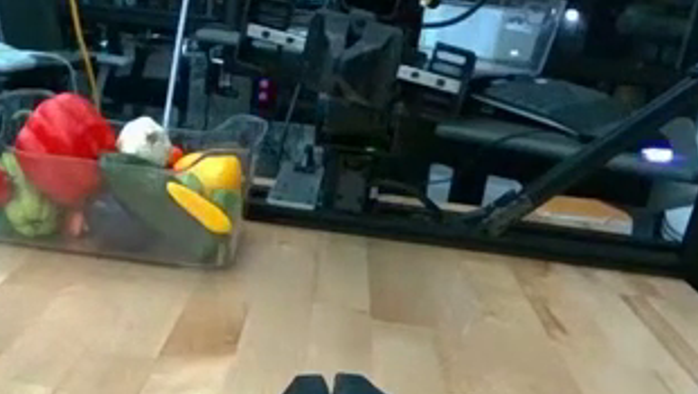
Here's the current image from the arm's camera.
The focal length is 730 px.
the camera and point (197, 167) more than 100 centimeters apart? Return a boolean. false
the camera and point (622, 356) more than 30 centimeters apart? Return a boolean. true
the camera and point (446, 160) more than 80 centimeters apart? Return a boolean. true
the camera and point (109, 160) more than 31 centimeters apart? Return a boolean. true
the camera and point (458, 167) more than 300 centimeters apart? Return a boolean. false
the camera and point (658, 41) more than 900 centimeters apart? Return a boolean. false
